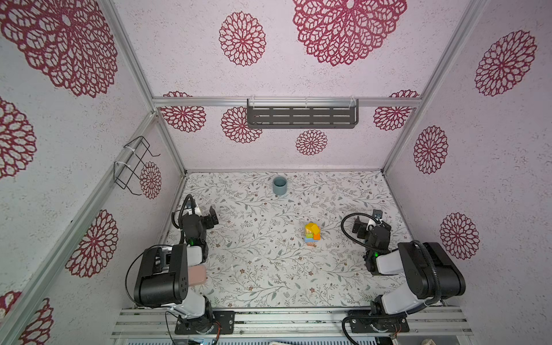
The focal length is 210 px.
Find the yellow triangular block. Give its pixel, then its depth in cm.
(313, 228), 88.3 cm
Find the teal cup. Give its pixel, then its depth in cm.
(279, 184), 111.6 cm
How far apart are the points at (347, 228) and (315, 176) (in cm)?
35.1
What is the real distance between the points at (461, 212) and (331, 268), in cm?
52.2
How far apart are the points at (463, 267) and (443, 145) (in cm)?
47.0
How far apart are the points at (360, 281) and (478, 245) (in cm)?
41.0
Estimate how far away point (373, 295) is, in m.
0.82
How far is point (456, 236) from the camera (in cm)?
80.8
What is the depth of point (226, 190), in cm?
115.5
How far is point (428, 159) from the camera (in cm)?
94.9
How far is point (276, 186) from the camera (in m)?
1.07
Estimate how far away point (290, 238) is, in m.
0.97
